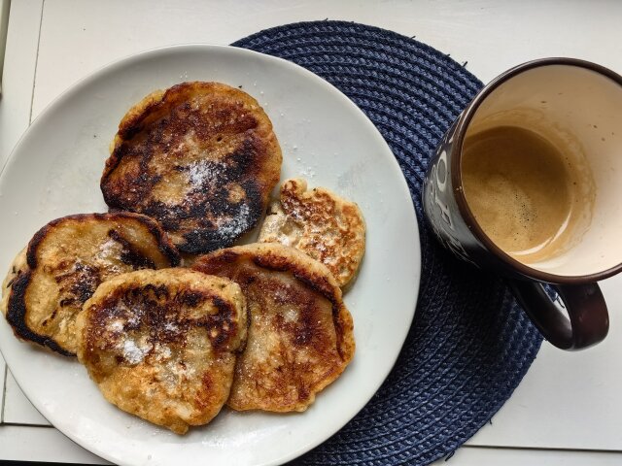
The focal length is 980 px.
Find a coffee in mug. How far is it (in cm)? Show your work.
Pixel: (527, 191)
Opposite edges: (470, 134), (574, 241)
Apparent span = sqrt((574 - 470)^2 + (241 - 134)^2) = 149 px
Actual span: about 8.1 cm
Distance = focal length * actual span / apparent span = 980 * 8.1 / 149 = 53.3 cm
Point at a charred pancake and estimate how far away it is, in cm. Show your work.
Pixel: (194, 164)
Opposite edges: (107, 164), (280, 162)
Apparent span = sqrt((280 - 107)^2 + (164 - 162)^2) = 173 px
Actual span: about 9.6 cm
Distance = focal length * actual span / apparent span = 980 * 9.6 / 173 = 54.4 cm
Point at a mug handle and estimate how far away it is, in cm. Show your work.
Pixel: (576, 310)
Opposite edges: (508, 283), (608, 329)
Apparent span = sqrt((608 - 508)^2 + (329 - 283)^2) = 110 px
Actual span: about 5.3 cm
Distance = focal length * actual span / apparent span = 980 * 5.3 / 110 = 47.2 cm
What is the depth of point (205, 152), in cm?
54.3
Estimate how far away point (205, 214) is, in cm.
53.6
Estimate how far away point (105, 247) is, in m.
0.531
